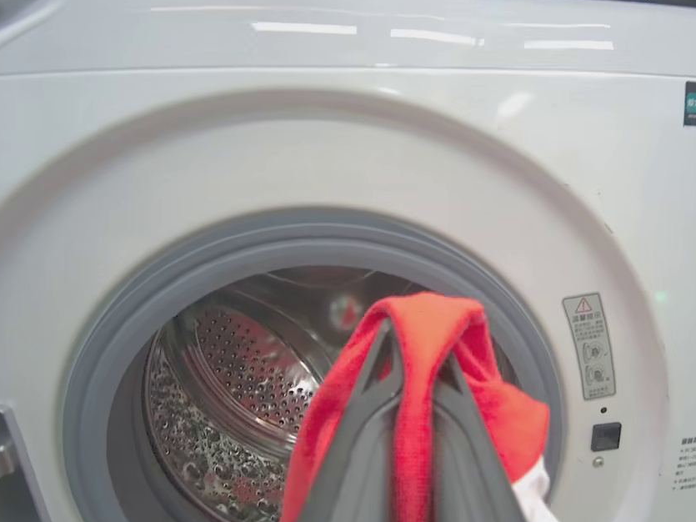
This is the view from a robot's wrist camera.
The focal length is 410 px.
Work out how far point 408,193 is from the camera's viewpoint. [cm] -> 23.7 cm.
What's the range from the camera to point 651,247, in cm? -> 22.4 cm.
Is point 682,238 more than 9 cm from where the picture was taken? Reply YES or NO. -> YES.
Say the depth of point 45,176. [cm] -> 24.4 cm.
